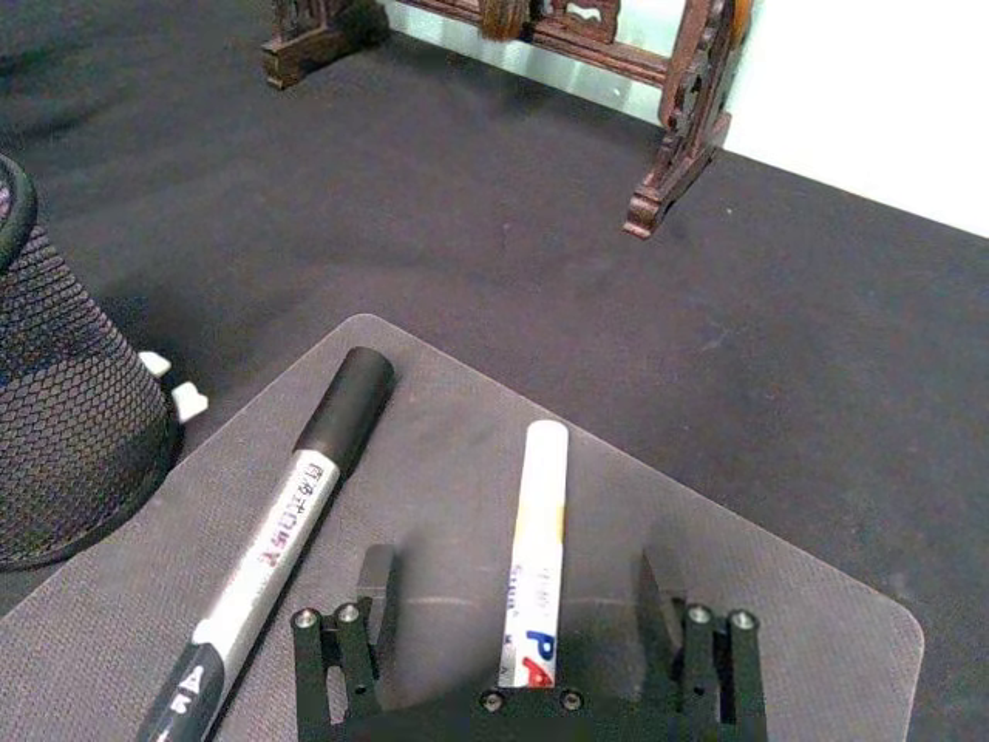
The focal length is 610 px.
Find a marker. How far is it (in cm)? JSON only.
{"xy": [334, 436], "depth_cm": 20.2}
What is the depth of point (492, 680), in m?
0.172
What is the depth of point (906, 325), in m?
0.256
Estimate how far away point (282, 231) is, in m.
0.294
